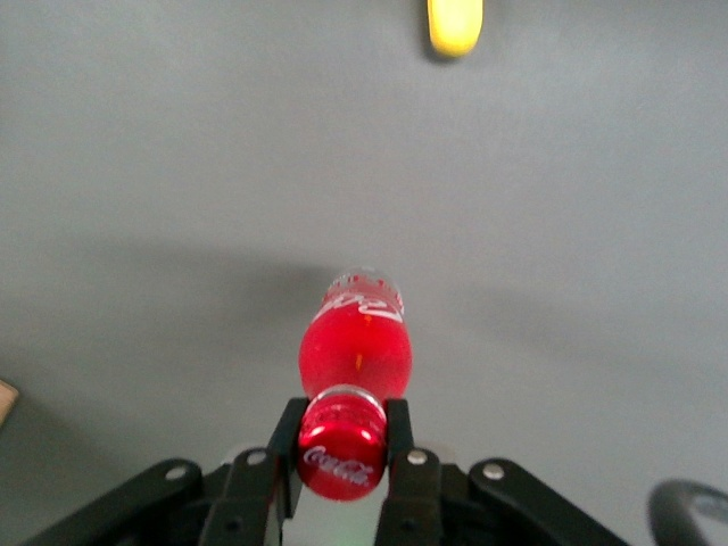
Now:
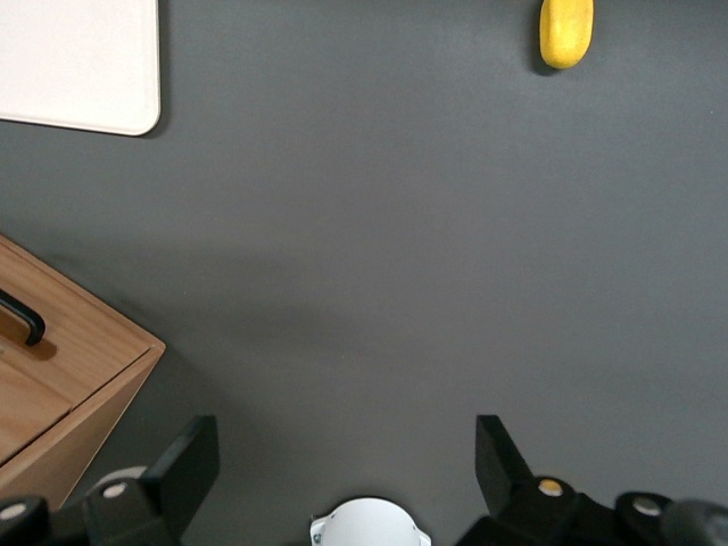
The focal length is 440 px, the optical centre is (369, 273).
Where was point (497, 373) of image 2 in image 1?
[412, 416]
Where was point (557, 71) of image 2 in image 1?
[453, 60]
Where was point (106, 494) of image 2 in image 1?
on the gripper
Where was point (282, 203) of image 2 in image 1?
[141, 223]
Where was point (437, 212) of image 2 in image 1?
[325, 230]
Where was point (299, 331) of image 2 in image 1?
[176, 373]
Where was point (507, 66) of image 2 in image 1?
[395, 54]
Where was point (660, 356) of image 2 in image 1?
[599, 391]
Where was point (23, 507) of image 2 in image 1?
on the gripper
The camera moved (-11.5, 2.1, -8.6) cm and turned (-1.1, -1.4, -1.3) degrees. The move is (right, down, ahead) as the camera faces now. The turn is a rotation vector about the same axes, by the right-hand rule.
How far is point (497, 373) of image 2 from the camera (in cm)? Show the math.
Same point in image 1: (412, 416)
Lens distortion: small
Without the rotation = (412, 416) rotated by (1.1, 1.4, 1.3) degrees = (419, 408)
Disparity in x = 419 - 497 = -78 px
Pixels from centre = 419 - 369 = 50 px
Depth = (focal length · move right - pixels from centre · move ahead) / disparity = (440 · (-11.5) - 50 · (-8.6)) / (-78) = (-5060 - (-430)) / (-78) = -4630 / (-78) = 59.4 cm
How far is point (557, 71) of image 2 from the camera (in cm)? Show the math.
Same point in image 1: (453, 60)
Lens distortion: small
Without the rotation = (453, 60) rotated by (1.1, 1.4, 1.3) degrees = (470, 50)
Disparity in x = 470 - 557 = -87 px
Pixels from centre = 470 - 369 = 101 px
Depth = (focal length · move right - pixels from centre · move ahead) / disparity = (440 · (-11.5) - 101 · (-8.6)) / (-87) = (-5060 - (-868.6)) / (-87) = -4191.4 / (-87) = 48.2 cm
